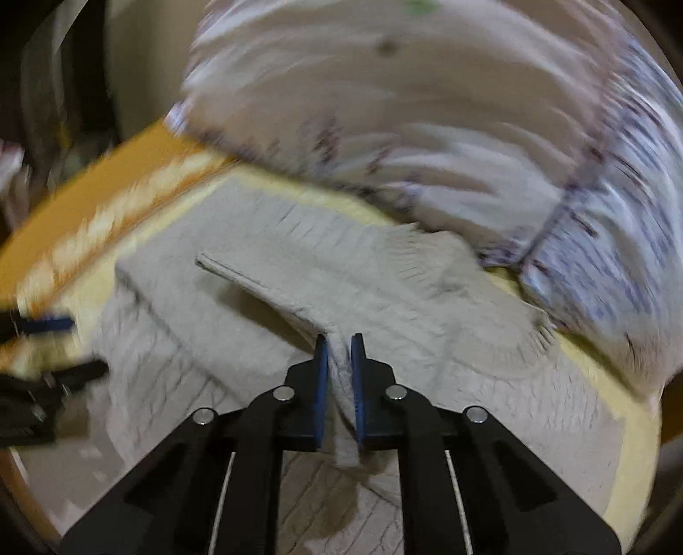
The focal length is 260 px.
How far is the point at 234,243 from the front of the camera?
7.07 inches

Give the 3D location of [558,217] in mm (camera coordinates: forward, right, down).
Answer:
(186, 214, -61)

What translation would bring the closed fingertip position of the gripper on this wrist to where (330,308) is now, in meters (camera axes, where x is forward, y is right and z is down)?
(0.038, -0.008, -0.018)

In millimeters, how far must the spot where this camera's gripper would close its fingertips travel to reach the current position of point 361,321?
41

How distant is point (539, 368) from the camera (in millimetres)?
165

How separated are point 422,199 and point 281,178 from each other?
0.491 feet

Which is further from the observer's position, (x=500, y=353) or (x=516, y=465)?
(x=500, y=353)

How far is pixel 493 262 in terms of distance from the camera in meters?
0.231

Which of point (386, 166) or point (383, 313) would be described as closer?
point (383, 313)

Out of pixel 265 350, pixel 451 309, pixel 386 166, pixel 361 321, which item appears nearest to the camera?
pixel 265 350

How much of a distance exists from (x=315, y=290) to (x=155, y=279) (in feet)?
0.385

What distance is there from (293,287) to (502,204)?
0.618ft

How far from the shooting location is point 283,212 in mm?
212

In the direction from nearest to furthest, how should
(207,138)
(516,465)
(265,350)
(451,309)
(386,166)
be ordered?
(516,465) < (265,350) < (451,309) < (386,166) < (207,138)

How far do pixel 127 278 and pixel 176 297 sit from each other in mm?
49

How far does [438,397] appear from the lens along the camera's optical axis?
14.3 cm

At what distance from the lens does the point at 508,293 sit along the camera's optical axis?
0.215 metres

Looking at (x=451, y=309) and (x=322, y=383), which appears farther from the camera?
(x=451, y=309)

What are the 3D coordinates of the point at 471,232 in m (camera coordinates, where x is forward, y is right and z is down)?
(0.219, 0.122, -0.043)

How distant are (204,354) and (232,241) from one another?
0.085 meters

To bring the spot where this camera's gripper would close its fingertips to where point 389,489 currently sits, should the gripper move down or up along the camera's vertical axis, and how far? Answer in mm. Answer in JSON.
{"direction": "down", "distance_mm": 79}

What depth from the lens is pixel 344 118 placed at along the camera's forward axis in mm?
206

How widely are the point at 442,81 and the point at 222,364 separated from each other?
0.841 feet

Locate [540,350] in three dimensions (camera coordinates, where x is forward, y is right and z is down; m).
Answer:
(0.176, 0.177, 0.063)

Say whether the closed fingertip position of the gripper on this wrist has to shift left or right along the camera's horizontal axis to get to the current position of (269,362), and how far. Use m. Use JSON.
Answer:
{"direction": "left", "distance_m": 0.040}

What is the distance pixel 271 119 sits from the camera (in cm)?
22.7

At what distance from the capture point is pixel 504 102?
0.146m
